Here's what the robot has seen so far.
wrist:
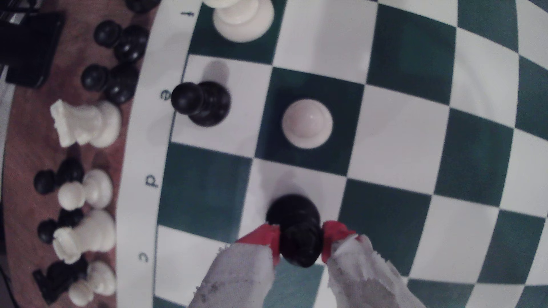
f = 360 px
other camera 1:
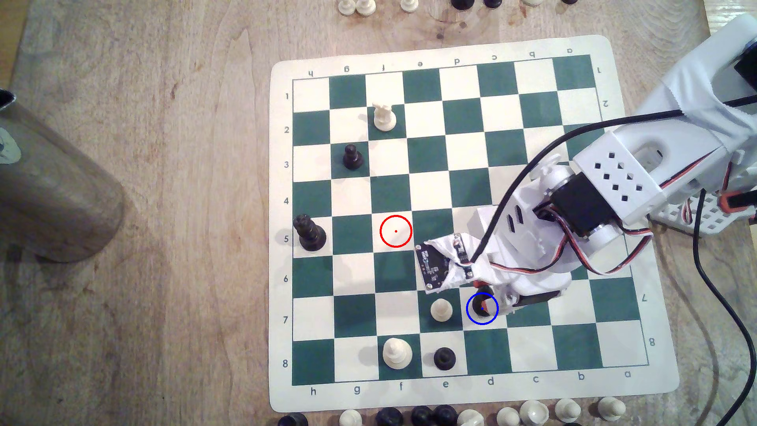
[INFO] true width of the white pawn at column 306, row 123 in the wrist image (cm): 2
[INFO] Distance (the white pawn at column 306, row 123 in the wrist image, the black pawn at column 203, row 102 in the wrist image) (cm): 4
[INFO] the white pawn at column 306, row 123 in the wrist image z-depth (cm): 13
